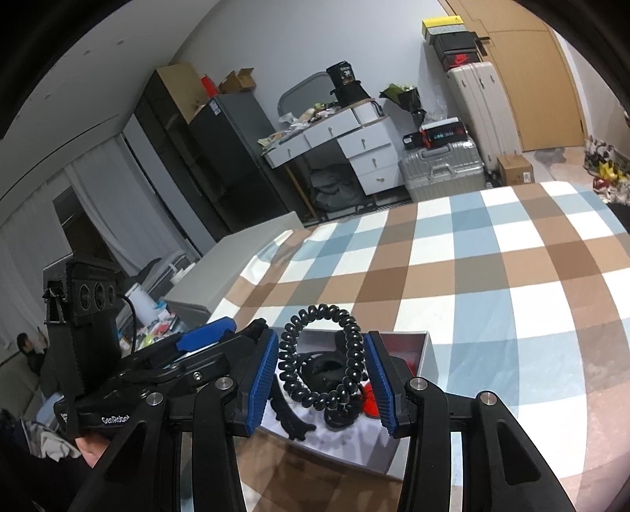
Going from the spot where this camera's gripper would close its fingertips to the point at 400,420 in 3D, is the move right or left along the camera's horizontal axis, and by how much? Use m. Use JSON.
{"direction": "right", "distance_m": 0.023}

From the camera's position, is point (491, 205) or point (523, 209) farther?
point (491, 205)

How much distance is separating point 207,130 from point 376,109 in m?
1.426

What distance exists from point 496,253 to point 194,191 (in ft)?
9.344

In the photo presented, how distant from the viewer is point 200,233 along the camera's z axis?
111.23 inches

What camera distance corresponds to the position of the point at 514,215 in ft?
0.884

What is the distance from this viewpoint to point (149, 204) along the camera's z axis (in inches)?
104.59

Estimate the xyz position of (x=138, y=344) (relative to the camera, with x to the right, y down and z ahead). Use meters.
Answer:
(-0.848, 0.331, 0.857)

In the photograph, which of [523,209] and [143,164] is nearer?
[523,209]

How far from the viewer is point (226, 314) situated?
0.451 meters

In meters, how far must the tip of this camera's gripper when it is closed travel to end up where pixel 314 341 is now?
0.095

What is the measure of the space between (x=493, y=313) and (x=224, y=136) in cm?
216.3

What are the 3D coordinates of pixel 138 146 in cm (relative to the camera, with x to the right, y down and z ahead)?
(-237.1, -164.3, 214.8)

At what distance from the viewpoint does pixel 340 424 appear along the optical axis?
6.86 inches

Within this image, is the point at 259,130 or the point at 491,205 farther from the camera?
the point at 259,130

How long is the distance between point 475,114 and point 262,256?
1387mm

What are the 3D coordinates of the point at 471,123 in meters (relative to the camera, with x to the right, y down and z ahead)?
(0.893, -0.891, 1.029)

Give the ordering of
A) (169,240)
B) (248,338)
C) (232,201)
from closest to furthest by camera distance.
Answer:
(248,338)
(232,201)
(169,240)

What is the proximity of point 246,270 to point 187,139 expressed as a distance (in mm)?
2320

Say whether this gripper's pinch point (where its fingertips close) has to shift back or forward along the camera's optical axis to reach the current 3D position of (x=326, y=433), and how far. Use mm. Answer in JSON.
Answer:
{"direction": "forward", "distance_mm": 54}

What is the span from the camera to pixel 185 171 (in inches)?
87.70

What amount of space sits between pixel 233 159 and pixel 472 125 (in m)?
1.851

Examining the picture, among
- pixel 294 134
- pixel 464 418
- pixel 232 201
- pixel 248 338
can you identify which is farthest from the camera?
pixel 232 201

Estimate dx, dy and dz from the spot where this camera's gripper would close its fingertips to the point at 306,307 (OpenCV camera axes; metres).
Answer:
(-0.023, 0.013, 0.229)

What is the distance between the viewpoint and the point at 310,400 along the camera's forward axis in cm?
10.3

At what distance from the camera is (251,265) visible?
0.524 metres

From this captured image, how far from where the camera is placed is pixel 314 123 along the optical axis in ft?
4.853
